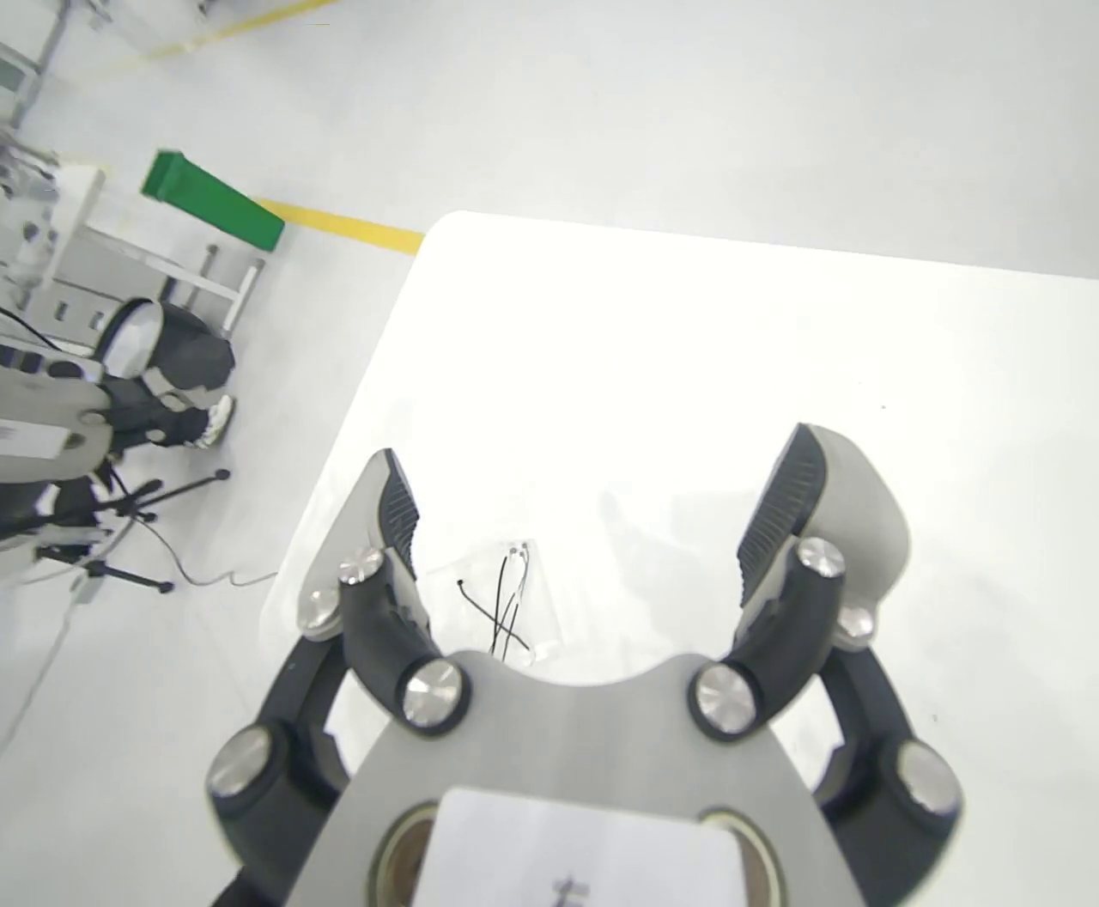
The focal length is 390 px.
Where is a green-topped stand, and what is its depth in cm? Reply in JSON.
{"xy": [215, 203], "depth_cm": 183.5}
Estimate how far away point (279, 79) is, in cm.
245.4
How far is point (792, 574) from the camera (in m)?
0.071
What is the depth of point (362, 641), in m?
0.067
